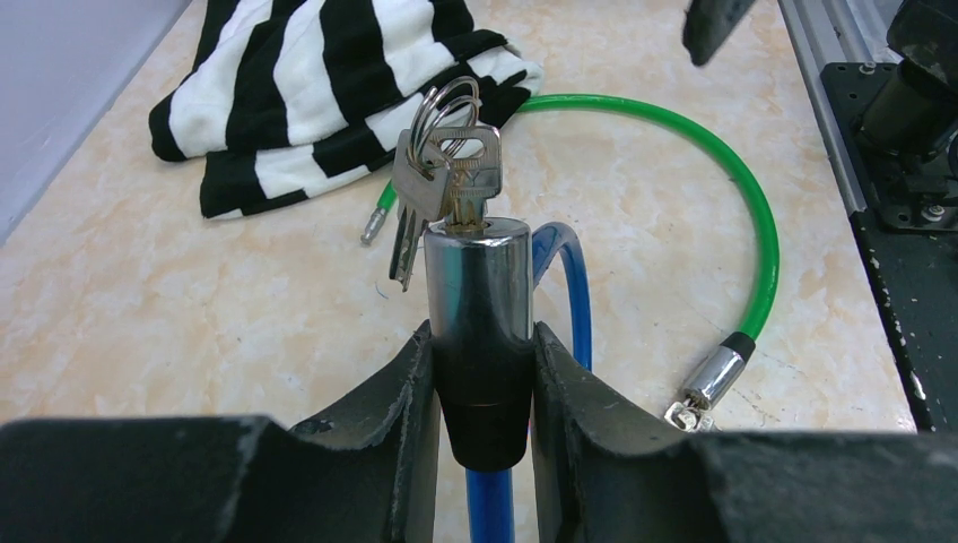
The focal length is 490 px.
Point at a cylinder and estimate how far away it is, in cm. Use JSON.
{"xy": [477, 259], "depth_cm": 10.2}
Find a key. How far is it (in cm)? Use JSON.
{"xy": [420, 191], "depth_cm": 10.9}
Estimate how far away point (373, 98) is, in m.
0.440
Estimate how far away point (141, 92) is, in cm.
51.7
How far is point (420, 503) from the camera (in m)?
0.083
